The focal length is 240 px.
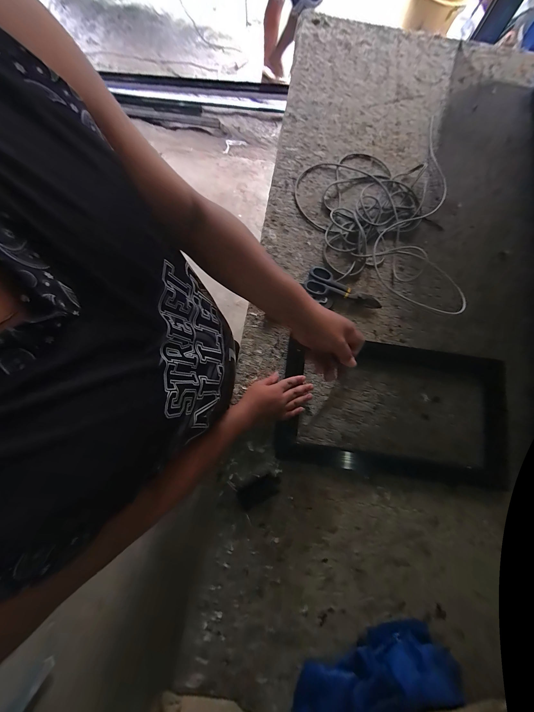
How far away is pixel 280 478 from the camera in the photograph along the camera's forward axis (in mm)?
541

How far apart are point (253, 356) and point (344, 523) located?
419 mm

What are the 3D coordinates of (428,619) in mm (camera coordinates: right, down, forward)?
(329, 537, 498)

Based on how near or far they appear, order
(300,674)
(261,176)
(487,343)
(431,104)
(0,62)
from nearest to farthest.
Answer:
(0,62) < (300,674) < (487,343) < (431,104) < (261,176)

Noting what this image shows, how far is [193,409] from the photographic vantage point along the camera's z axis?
0.927ft

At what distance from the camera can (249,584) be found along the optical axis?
19.50 inches

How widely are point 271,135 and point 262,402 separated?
2.32m

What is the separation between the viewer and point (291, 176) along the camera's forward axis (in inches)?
26.99

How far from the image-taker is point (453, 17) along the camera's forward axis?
155.1 centimetres

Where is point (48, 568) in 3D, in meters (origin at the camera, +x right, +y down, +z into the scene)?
(-0.130, 0.127, 0.146)

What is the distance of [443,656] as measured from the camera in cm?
46.1

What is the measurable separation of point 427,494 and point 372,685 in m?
0.34

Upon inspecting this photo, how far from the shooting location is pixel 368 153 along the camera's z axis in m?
0.72

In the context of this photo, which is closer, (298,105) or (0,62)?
(0,62)

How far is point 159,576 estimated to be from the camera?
1429 mm

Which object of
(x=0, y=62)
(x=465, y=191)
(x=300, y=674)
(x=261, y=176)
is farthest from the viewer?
(x=261, y=176)

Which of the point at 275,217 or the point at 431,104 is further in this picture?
the point at 431,104

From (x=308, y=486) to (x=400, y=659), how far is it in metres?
0.33

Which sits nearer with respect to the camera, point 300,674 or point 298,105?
point 300,674

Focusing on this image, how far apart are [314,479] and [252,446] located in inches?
6.10

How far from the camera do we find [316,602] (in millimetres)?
495

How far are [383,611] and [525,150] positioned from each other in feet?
3.98

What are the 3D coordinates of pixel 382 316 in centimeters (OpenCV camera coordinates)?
(29.4, -10.1, 62.3)
